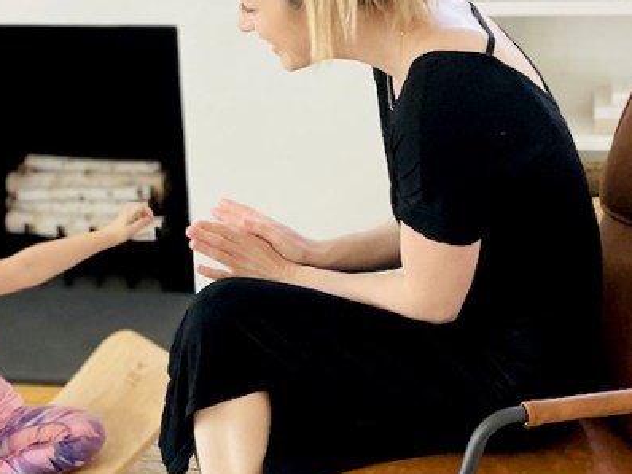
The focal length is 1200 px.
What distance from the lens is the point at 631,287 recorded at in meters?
1.69

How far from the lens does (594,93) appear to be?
305 cm

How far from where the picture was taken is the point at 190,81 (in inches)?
119

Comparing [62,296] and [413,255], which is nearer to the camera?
[413,255]

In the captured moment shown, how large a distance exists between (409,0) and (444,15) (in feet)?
0.24

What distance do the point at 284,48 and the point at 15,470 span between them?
102 cm

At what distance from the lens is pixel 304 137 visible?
119 inches

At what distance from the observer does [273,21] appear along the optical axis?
5.19 ft

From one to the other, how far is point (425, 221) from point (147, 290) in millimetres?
1983

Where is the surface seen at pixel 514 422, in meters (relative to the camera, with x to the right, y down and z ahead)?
(0.22, 0.20, 1.30)

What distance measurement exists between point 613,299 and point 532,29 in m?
1.47

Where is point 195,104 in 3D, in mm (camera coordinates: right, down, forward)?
(-301, -328, 3033)

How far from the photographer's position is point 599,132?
288cm

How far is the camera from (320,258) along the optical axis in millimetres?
1861

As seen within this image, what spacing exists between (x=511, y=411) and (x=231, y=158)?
72.4 inches

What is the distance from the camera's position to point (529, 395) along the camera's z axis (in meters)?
1.57

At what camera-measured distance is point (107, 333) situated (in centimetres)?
307

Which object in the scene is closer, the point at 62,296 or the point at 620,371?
the point at 620,371

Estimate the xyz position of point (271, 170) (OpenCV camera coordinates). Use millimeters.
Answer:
(-112, -164, 3054)

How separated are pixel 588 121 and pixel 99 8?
4.02 ft
